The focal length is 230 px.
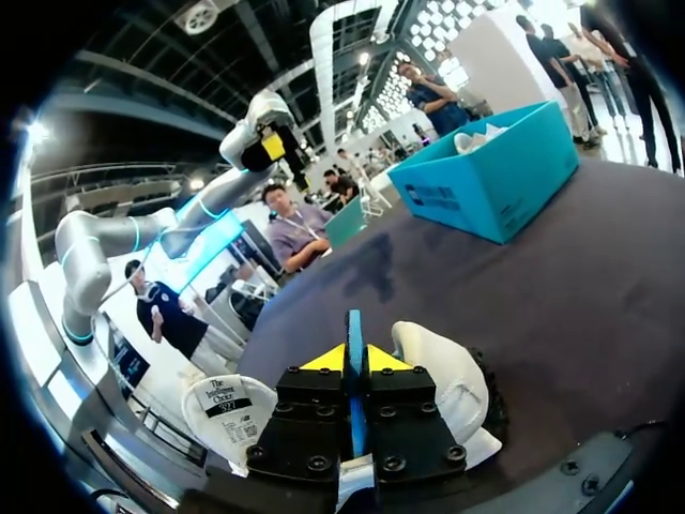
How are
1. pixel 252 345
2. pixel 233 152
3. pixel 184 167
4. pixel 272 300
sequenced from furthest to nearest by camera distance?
1. pixel 184 167
2. pixel 272 300
3. pixel 252 345
4. pixel 233 152

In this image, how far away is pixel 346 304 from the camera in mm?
438

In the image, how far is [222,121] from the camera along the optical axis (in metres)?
4.580

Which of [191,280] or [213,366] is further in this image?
[191,280]

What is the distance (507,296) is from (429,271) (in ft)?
0.497

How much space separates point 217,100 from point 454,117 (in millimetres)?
5829

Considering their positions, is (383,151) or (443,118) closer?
(443,118)

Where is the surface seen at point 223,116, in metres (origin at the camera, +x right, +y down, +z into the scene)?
(-3.724, -4.080, 4.433)

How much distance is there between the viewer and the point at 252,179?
1.742 ft

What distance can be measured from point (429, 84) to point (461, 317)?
6.921 feet

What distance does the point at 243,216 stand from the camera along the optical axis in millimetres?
4963

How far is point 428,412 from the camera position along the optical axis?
6.0 centimetres

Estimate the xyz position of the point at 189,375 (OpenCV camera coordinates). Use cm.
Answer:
(-186.1, 124.5, 175.8)

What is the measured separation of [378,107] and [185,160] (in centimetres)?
626.4

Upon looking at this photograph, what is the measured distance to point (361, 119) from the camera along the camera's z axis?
21.751 feet

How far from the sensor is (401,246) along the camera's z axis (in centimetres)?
49.3

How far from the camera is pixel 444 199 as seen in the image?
364mm

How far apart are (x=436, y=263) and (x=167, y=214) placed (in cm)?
77.1

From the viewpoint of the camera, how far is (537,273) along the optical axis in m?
0.196

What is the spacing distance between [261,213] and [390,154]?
4237mm

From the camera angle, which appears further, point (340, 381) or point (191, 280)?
point (191, 280)

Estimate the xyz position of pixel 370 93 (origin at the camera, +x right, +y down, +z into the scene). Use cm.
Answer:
(45.4, -573.3, 604.7)

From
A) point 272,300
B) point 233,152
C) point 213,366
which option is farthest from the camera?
point 213,366
